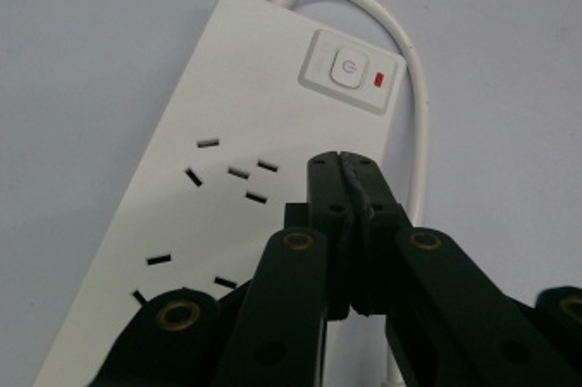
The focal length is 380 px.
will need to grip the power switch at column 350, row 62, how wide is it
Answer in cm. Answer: approx. 1.3cm
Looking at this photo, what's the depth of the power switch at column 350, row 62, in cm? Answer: approx. 15.7cm
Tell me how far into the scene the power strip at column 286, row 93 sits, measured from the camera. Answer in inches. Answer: approx. 5.9in
